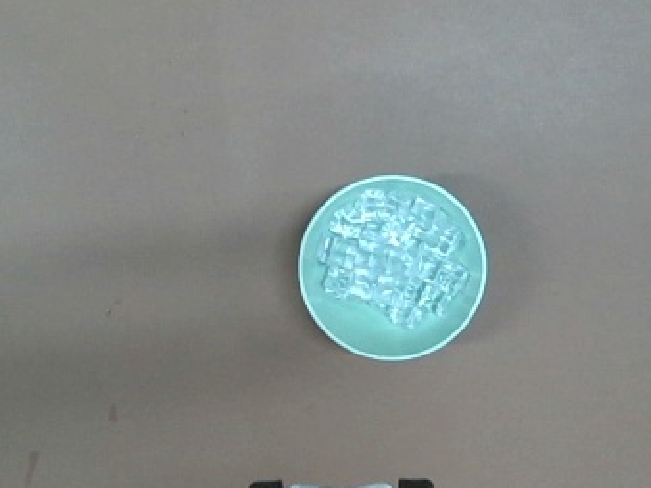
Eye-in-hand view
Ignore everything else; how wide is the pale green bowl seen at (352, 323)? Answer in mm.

136 millimeters

